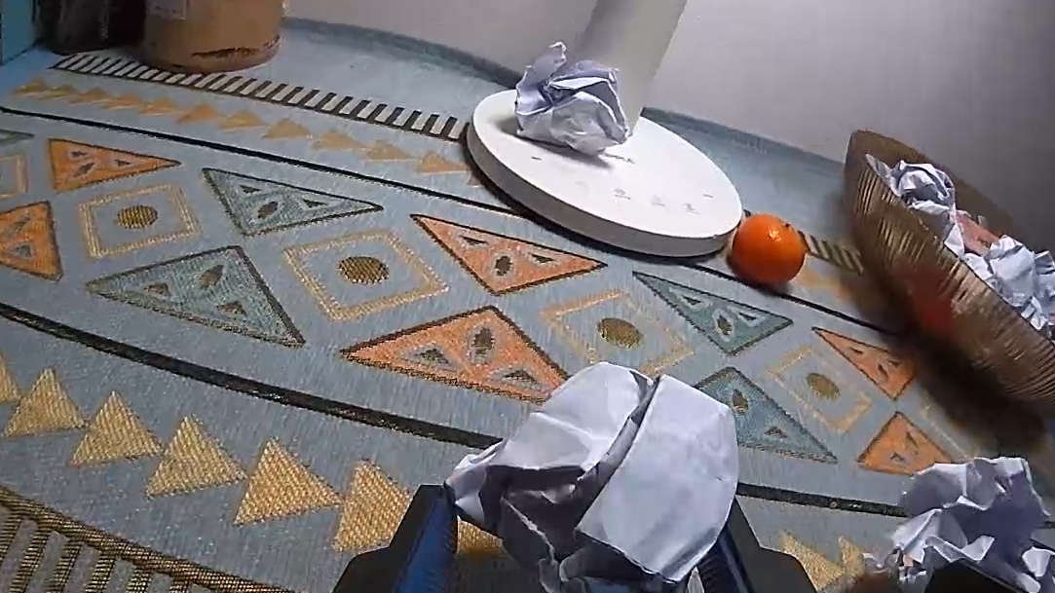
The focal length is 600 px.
To put the woven basket seen at [936, 287] at the image centre by turning the camera, should the camera turn right or left?
A: right
B: left
A
Suppose you stand behind the camera facing the same way. Which shoulder, left or right, is the woven basket seen at [936, 287] farther from?
A: left
B: right
A
Using clock directions with 12 straight ahead, is the orange seen at [769, 247] nearer 9 o'clock or 3 o'clock for someone in front of the camera facing it?
A: 9 o'clock
B: 3 o'clock
A
